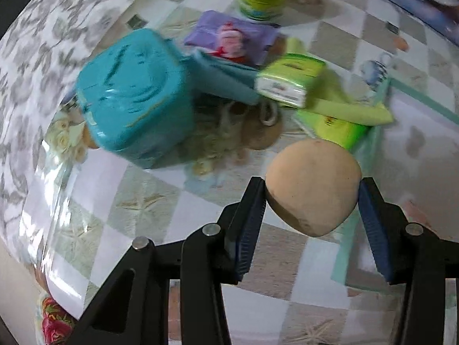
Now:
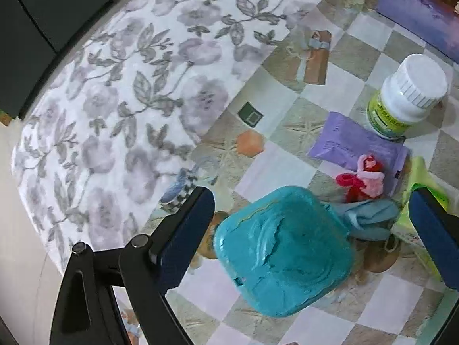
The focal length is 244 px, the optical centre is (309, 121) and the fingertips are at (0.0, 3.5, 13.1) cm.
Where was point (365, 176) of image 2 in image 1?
[222, 36]
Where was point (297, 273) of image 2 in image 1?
[130, 89]
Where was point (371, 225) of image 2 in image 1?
[224, 71]
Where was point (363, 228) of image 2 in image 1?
[211, 68]
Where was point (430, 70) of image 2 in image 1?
out of view
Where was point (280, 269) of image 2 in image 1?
[117, 87]
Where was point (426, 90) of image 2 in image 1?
out of view
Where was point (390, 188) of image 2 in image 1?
[258, 59]
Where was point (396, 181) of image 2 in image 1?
[266, 53]
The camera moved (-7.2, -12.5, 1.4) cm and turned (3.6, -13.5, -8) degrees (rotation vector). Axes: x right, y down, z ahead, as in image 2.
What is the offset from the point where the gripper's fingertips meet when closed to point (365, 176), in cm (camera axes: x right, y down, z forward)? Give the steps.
Same point in image 1: (222, 36)
Lens distortion: too large to triangulate
Depth by eye ≈ 21.6 cm
Right of the camera ≈ 5.2 cm
Down from the camera ≈ 5.0 cm
From the fingertips = (right, down, depth) − fingertips = (5.2, 5.0, 21.6) − (0.0, 3.5, 13.1) = (5.2, 1.5, 8.5) cm
Would closing now pinch that exact spot? no
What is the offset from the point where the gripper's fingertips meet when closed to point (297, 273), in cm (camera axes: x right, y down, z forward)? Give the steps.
Same point in image 1: (130, 89)
Lens distortion: too large to triangulate
Depth by eye ≈ 13.7 cm
Right of the camera ≈ -0.8 cm
Down from the camera ≈ 9.9 cm
From the fingertips = (right, down, depth) − fingertips = (-0.8, 9.9, 13.7) − (0.0, 3.5, 13.1) = (-0.8, 6.4, 0.6) cm
Would closing now pinch that exact spot? no
